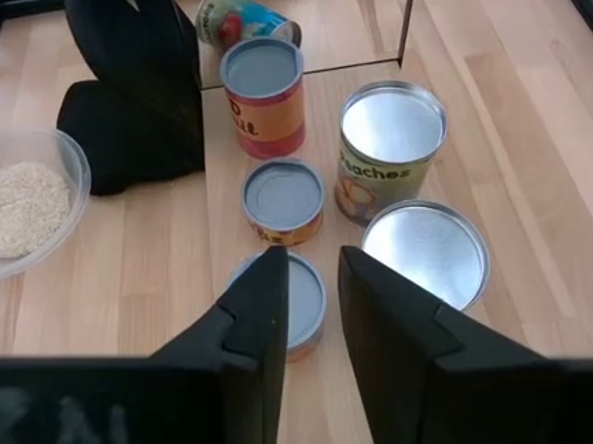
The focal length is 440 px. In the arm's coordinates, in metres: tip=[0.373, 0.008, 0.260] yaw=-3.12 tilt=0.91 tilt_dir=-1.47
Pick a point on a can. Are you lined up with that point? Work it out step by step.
Can: pixel (391, 119)
Where the gripper would land if it went straight down: (320, 393)
Gap right in the image ≈ 0.056 m
Gap up in the image ≈ 0.153 m
Image right, in the arm's axes = (cos(yaw), sin(yaw)) = (cos(-3.12), sin(-3.12)) = (-1.000, -0.022)
Image up, in the arm's axes = (-sin(yaw), cos(yaw)) = (0.022, -1.000)
Move = gap right × image right + gap up × image up = 0.056 × (-1.000, -0.022) + 0.153 × (0.022, -1.000) = (-0.053, -0.154) m
Goal = tip + move = (0.373, 0.008) + (-0.053, -0.154) = (0.320, -0.146) m
Distance to move = √((-0.053)² + (-0.154)²) = 0.163 m
Lined up (within 0.02 m)? 0.163 ≥ 0.02, so no
